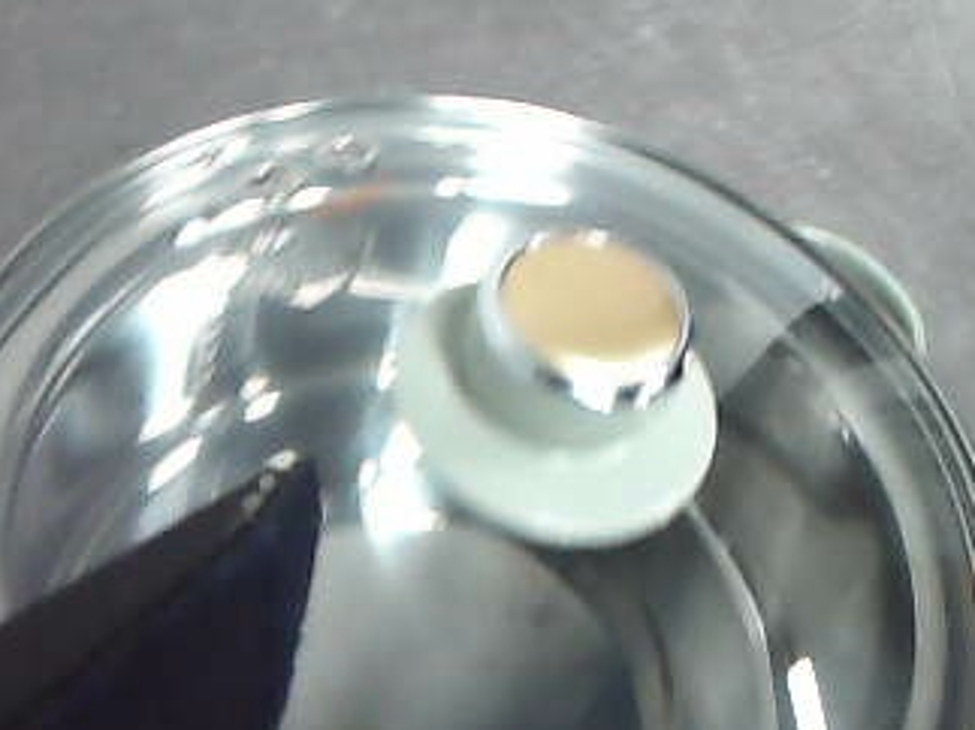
> Turn the image upside down: which of the lid or the green knob would now appear higher?
the lid
> With a dark bar growing down from the image's top, would the green knob stay uncovered longer than the lid?
no
